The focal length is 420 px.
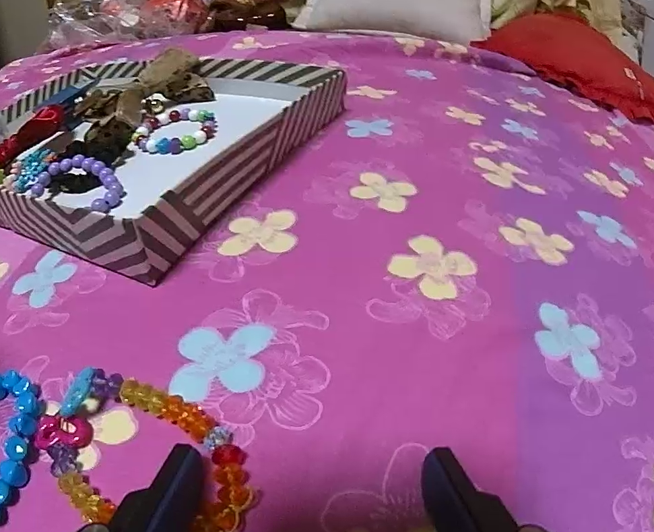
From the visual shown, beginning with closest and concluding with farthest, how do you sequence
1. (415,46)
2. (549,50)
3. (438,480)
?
(438,480), (415,46), (549,50)

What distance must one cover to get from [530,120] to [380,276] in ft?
1.002

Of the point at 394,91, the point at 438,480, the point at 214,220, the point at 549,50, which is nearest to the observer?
the point at 438,480

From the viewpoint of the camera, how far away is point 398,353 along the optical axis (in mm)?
150

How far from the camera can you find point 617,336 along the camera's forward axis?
161 mm

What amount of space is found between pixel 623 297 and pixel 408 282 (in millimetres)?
126

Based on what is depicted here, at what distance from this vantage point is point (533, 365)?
14.8 centimetres

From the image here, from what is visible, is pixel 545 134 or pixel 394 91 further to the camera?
pixel 394 91

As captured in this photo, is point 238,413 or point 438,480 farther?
point 238,413

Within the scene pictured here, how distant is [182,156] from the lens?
0.859ft

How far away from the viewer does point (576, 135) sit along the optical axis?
360mm

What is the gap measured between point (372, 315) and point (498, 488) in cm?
8.2

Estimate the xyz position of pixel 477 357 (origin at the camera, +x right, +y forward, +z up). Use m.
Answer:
(0.059, 0.150, -0.034)

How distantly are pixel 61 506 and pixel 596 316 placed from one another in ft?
0.782

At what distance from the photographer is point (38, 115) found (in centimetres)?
28.7

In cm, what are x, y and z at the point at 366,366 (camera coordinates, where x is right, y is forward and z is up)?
(1.4, 14.5, -3.6)

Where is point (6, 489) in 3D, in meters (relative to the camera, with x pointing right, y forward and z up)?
(-0.111, 0.094, -0.070)

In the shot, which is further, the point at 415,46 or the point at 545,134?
the point at 415,46

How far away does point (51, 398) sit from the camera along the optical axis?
0.128 meters

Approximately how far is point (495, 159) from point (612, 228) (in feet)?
0.320

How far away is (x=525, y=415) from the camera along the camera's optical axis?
131 millimetres

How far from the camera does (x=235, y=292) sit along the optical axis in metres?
0.171
